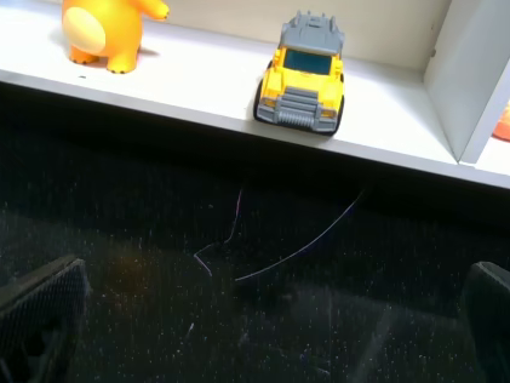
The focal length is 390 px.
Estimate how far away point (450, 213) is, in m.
0.39
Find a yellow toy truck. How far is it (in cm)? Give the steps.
Position in the image: (299, 97)
Edge pixels: (270, 63), (343, 78)
Apparent span = √((343 - 270)² + (78 - 63)²) = 75 px
True span ≈ 5.3 cm
Distance from the camera = focal length · true span / apparent span = 390 · 5.3 / 75 = 27.6 cm
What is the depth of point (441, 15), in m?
0.41
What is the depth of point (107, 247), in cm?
30.3
